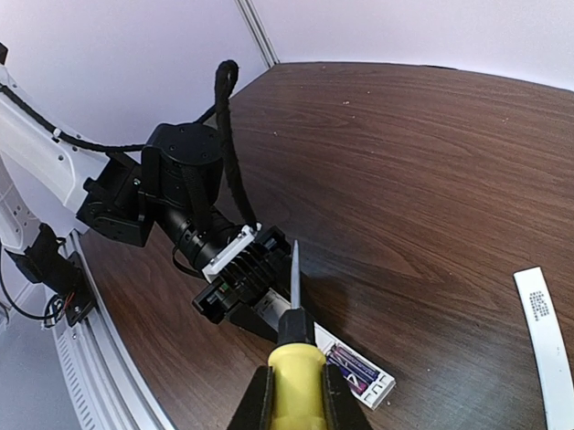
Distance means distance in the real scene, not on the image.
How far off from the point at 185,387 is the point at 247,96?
0.649 metres

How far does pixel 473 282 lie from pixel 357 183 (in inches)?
7.51

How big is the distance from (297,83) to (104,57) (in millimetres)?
458

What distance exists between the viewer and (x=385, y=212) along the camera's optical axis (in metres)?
0.341

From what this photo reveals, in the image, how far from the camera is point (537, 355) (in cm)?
17.6

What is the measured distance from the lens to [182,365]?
302mm

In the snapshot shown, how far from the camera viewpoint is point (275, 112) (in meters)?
0.607

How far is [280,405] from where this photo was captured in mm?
68

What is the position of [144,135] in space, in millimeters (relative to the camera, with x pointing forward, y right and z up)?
(695, -351, 195)

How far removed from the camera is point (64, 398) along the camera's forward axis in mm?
314

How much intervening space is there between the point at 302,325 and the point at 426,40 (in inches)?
25.29

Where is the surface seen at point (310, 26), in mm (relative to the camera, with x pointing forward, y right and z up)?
(692, 58, 484)

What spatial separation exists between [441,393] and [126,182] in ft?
1.113

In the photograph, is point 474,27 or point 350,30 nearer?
point 474,27

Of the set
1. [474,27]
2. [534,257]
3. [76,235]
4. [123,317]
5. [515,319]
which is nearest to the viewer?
[515,319]

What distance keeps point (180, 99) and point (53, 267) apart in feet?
1.682

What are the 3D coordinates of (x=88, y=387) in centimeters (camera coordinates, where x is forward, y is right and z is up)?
(31.6, -27.1, -23.4)

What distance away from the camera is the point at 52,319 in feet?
1.442

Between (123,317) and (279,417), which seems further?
(123,317)

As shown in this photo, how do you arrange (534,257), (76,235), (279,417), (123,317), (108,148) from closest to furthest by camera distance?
(279,417)
(534,257)
(108,148)
(123,317)
(76,235)

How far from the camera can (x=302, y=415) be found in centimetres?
6.4

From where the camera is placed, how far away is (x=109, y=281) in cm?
45.1
